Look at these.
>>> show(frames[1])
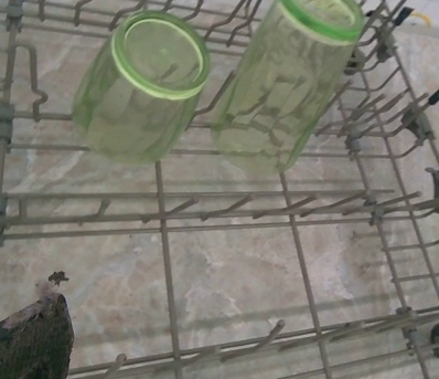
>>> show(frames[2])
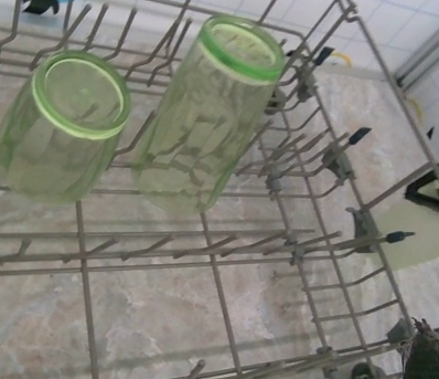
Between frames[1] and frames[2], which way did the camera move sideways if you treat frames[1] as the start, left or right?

Right

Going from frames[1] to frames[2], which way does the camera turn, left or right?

Right

